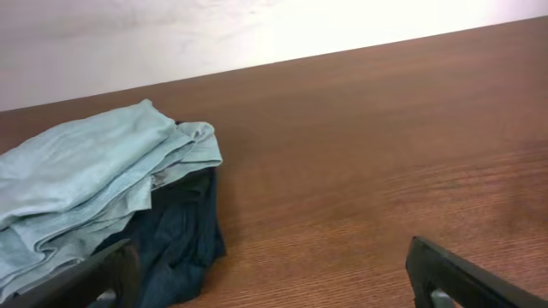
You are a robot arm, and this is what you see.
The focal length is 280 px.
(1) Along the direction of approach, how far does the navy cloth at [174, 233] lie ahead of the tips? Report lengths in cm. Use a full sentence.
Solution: Counting only the direction the gripper points, the navy cloth at [174, 233] is ahead of the jaw tips by 12.5 centimeters.
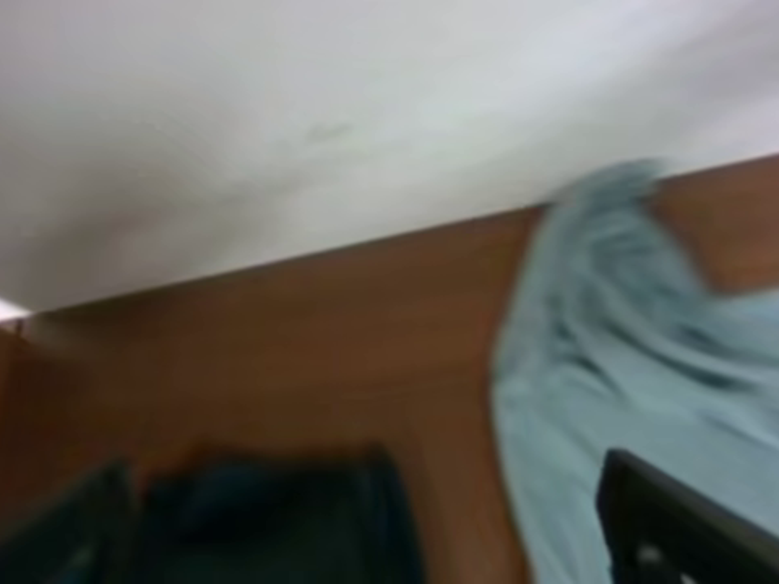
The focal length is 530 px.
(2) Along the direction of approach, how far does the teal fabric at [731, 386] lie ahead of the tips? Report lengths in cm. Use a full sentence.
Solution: Counting only the direction the gripper points, the teal fabric at [731, 386] is ahead of the jaw tips by 26.3 centimeters.
